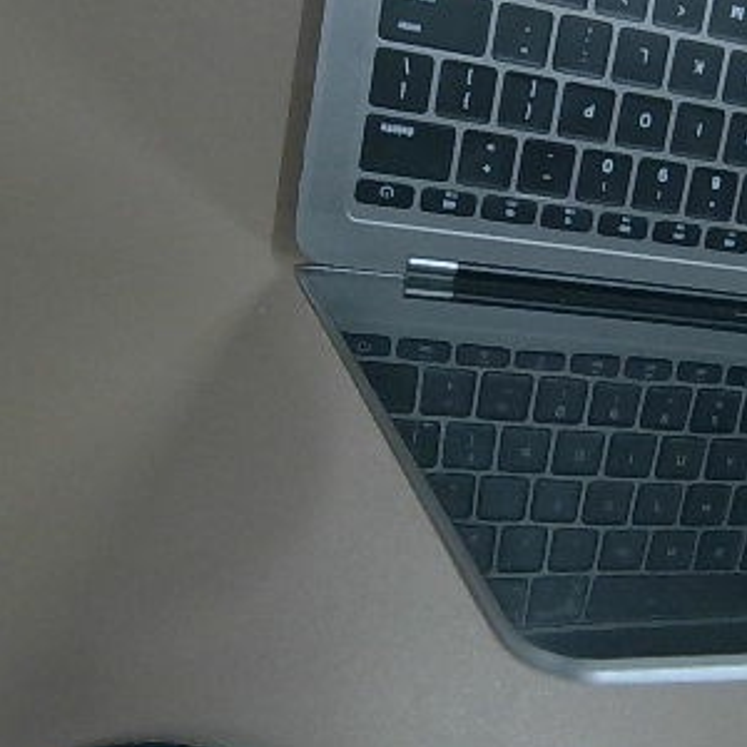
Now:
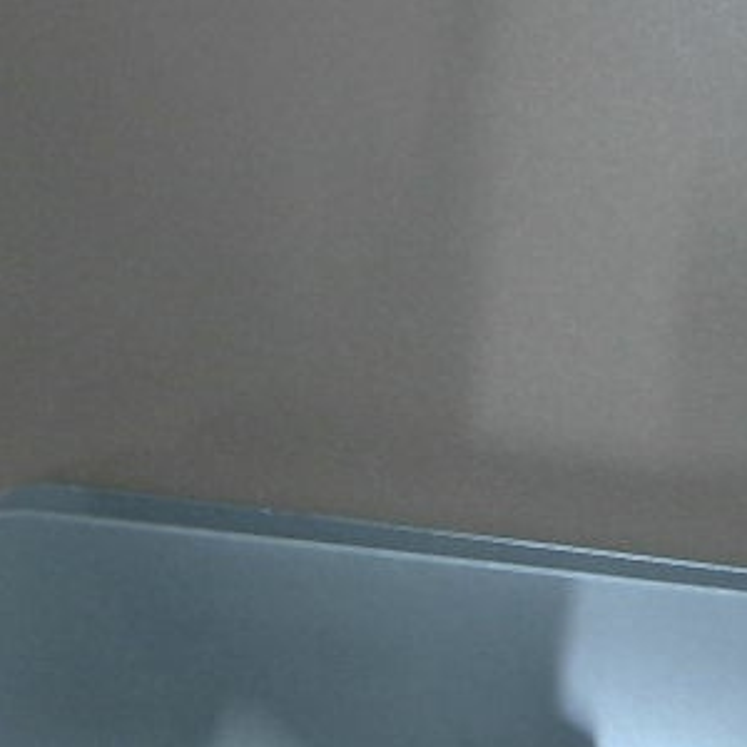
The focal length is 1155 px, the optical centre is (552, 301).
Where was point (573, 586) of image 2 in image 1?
out of view
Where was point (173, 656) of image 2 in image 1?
out of view
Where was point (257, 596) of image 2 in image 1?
out of view
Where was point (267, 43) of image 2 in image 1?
out of view
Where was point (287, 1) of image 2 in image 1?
out of view
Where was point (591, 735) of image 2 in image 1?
out of view
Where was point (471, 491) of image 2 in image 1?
out of view
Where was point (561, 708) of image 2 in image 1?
out of view
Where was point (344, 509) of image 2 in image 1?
out of view
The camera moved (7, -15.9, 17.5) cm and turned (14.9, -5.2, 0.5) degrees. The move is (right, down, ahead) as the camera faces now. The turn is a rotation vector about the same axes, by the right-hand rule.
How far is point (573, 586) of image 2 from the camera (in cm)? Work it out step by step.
Match in image 1: out of view, so can't triangulate
Estimated depth ≈ 18.6 cm
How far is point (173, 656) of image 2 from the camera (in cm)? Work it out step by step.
Match in image 1: out of view, so can't triangulate
Estimated depth ≈ 17.0 cm
